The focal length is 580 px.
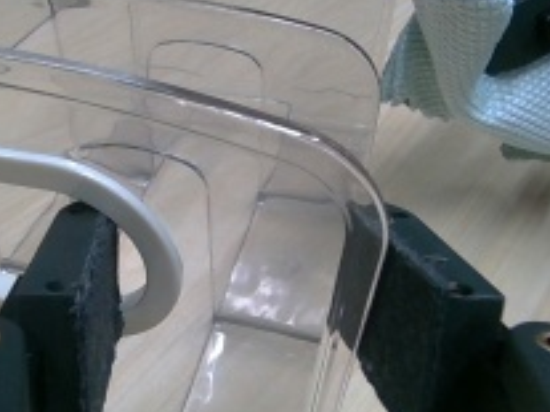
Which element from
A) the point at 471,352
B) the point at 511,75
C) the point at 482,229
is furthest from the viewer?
the point at 482,229

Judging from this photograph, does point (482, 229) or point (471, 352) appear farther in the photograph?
point (482, 229)

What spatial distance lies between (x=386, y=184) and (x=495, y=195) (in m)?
0.053

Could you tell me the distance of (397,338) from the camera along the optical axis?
8.6 cm

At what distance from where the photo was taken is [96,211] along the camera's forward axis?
0.091 meters

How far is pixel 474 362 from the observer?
0.254 ft

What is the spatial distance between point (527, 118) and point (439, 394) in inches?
7.09

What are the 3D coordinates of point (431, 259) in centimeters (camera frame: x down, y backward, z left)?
(0.7, -8.2, -2.1)

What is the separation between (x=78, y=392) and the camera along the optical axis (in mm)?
71

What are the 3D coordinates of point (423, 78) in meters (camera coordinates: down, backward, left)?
(-0.050, -0.236, -0.056)

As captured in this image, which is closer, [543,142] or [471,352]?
[471,352]

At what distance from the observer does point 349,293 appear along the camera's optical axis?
0.093m

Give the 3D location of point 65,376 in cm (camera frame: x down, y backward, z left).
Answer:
(2.2, -7.0, 2.7)

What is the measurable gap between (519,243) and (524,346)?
0.228 metres

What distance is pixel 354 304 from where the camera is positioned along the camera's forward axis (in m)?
0.094

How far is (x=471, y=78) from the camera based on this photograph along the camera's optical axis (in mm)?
223

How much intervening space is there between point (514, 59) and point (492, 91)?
0.013 meters

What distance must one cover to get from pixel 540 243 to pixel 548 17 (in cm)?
11.5

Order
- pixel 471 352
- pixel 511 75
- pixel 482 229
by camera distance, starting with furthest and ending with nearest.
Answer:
pixel 482 229, pixel 511 75, pixel 471 352

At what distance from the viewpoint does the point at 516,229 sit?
29.3cm

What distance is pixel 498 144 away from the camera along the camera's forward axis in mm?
346

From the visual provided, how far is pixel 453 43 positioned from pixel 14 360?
0.196 m

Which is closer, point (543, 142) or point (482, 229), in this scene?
point (543, 142)
